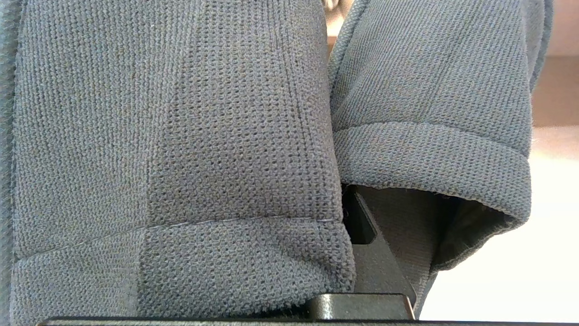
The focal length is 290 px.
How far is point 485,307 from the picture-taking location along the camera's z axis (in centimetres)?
66.3

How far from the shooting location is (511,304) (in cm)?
66.5

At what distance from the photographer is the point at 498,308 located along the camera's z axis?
666mm
